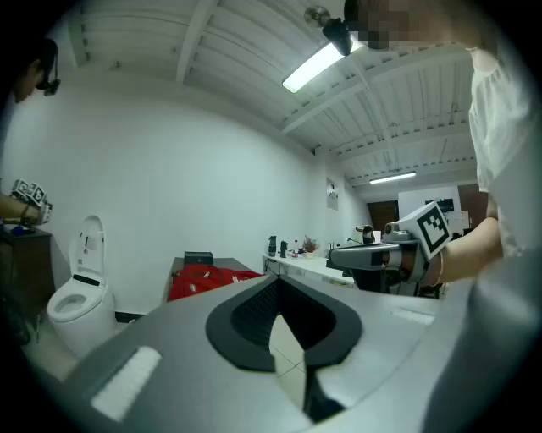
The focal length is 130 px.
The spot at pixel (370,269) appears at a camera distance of 0.5 ft.
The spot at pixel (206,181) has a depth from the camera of 3.9 ft.
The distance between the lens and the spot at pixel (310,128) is 6.4 ft.
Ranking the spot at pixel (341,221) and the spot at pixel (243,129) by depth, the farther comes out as the spot at pixel (341,221).
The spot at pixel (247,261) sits 4.7 ft from the camera.
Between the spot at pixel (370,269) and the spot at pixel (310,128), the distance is 8.1 ft.
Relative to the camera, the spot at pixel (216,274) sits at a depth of 1.6 ft.
